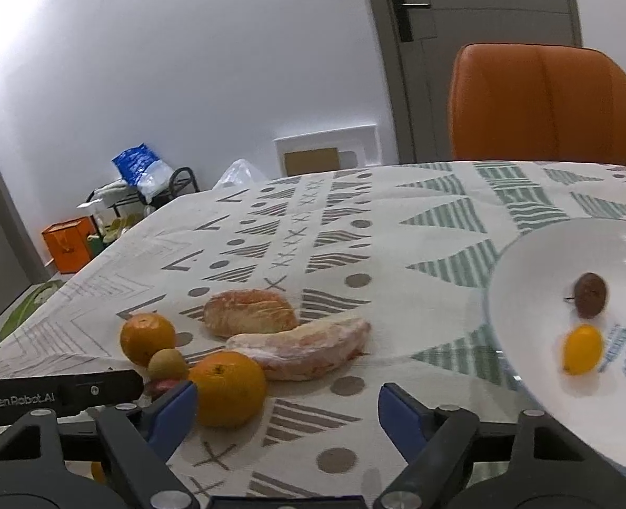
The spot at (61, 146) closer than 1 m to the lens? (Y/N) N.
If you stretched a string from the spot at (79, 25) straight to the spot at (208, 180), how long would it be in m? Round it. 1.2
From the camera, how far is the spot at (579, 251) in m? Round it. 0.2
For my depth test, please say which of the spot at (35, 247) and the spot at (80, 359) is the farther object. spot at (35, 247)
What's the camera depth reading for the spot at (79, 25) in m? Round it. 1.6
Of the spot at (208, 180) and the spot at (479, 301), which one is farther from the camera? spot at (208, 180)
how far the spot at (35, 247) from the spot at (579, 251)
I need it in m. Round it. 2.9
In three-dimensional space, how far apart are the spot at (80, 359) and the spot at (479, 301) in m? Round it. 0.3
